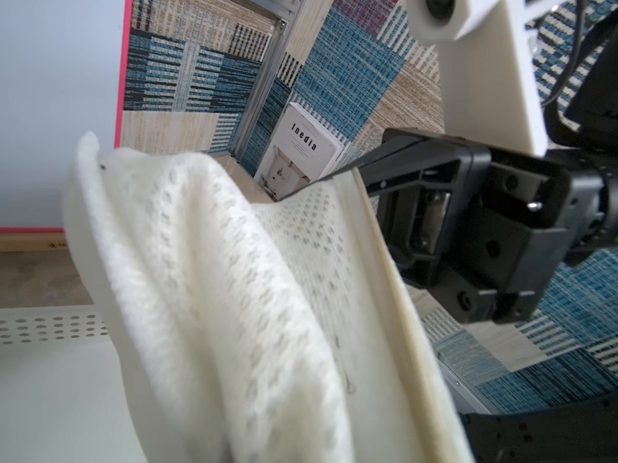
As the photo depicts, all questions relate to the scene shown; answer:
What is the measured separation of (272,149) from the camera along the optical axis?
2.415 ft

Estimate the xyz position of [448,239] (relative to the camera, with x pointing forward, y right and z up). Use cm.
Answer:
(12.8, 6.6, -0.3)

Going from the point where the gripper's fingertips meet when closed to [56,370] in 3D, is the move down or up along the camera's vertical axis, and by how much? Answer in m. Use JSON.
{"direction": "down", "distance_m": 0.104}

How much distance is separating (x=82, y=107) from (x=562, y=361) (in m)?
0.894

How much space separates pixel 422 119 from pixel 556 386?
1.953 ft

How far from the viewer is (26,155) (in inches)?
10.16

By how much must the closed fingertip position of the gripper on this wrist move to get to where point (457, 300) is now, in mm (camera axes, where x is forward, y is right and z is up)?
(30, 74, 18)

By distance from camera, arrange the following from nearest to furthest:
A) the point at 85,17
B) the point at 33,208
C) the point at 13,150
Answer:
1. the point at 85,17
2. the point at 13,150
3. the point at 33,208

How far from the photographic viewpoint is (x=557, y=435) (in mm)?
336

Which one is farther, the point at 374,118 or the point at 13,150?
the point at 374,118

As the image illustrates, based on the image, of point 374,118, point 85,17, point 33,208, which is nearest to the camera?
point 85,17

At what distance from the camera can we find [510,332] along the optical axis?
23.59 inches

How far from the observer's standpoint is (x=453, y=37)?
11.3 cm

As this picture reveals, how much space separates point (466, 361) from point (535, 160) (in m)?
0.705

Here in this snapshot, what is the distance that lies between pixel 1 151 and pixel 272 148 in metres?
0.554

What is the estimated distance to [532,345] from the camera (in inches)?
23.02

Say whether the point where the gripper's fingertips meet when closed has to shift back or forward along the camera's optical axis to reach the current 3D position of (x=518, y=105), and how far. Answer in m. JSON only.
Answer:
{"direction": "forward", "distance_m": 0.018}

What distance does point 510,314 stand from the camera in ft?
0.392

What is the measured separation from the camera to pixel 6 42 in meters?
0.207

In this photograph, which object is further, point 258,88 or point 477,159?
point 258,88

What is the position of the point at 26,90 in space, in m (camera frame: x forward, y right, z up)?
(0.231, -0.273, 0.128)

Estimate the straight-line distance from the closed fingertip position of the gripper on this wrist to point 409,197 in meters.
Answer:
0.089

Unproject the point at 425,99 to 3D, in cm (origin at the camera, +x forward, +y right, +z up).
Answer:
(53.9, 23.5, 25.4)

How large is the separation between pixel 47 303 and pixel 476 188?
18.65 inches

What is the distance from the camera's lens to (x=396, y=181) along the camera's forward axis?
124 millimetres

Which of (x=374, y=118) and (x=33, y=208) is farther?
(x=374, y=118)

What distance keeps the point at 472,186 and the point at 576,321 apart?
2.061 ft
